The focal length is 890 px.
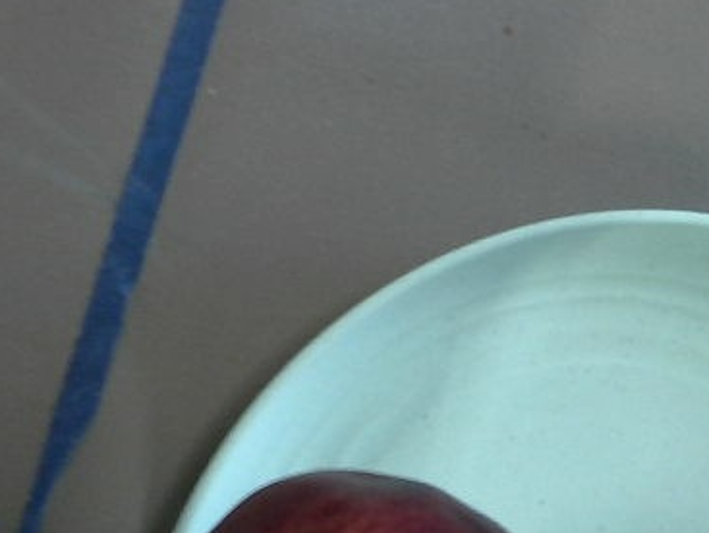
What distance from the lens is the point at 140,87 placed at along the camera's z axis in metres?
0.214

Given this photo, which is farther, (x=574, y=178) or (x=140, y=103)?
(x=574, y=178)

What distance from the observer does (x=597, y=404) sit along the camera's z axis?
0.768 feet

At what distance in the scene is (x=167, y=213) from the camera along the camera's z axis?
217 millimetres

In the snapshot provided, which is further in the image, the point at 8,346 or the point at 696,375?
the point at 696,375

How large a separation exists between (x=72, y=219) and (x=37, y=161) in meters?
0.016

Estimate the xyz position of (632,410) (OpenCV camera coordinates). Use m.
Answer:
(0.070, 0.036, 0.236)

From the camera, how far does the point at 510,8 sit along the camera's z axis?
0.750ft

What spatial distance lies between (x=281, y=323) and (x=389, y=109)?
0.060 metres

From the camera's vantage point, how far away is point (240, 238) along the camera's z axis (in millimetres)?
221

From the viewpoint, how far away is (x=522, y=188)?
0.233m

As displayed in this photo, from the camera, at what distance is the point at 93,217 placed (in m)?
0.214

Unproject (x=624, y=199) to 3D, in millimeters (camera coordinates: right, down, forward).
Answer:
(70, -18, 238)

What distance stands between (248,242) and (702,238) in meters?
0.107

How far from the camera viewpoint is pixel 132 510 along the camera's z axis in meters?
0.222

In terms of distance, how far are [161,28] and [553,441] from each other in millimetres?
142

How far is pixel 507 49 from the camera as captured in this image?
9.03 inches

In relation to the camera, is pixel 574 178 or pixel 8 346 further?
pixel 574 178

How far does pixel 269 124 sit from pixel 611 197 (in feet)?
0.297

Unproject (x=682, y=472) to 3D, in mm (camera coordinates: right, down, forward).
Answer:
(83, 52, 240)

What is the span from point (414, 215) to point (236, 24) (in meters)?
0.066
